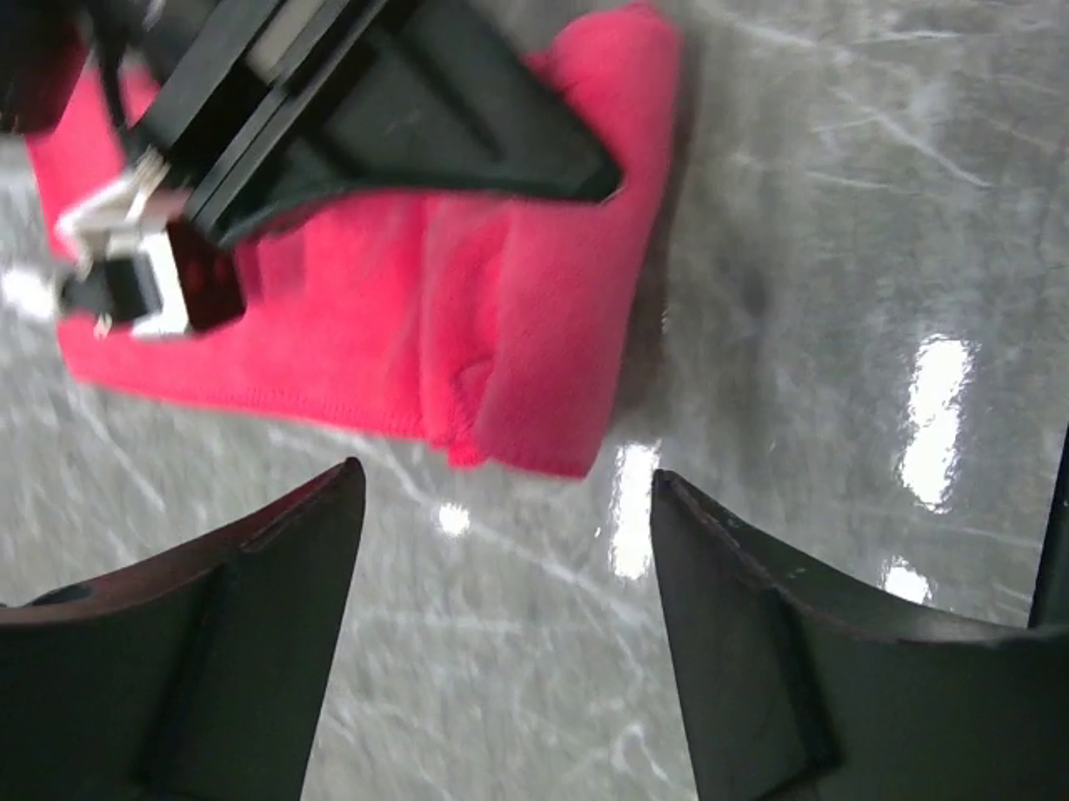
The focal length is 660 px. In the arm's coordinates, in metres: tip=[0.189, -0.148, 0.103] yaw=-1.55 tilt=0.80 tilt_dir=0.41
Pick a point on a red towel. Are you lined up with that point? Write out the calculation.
Red towel: pixel (451, 321)
Where the gripper would land, going straight down: (580, 438)
Gap right in the image ≈ -0.052 m
Gap up in the image ≈ 0.035 m
Image right, in the arm's axes = (cos(yaw), sin(yaw)) = (cos(-1.55), sin(-1.55)) = (0.021, -1.000)
Image up, in the arm's axes = (-sin(yaw), cos(yaw)) = (1.000, 0.021)
Move = gap right × image right + gap up × image up = -0.052 × (0.021, -1.000) + 0.035 × (1.000, 0.021) = (0.034, 0.053) m
New position = tip + move = (0.189, -0.148) + (0.034, 0.053) = (0.223, -0.095) m
Distance to move = √(0.034² + 0.053²) = 0.063 m
Lined up (within 0.02 m)? 0.063 ≥ 0.02, so no
